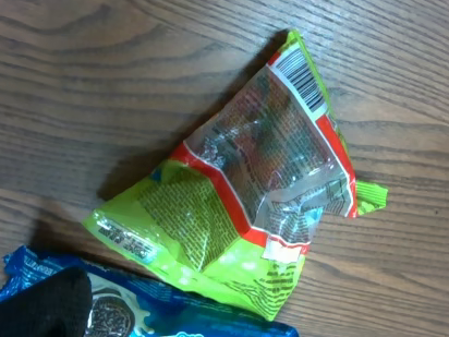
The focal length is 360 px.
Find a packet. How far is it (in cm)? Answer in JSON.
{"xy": [213, 221], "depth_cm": 20.2}
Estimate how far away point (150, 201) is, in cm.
19.8
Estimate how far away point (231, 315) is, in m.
0.244
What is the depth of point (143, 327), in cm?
21.4
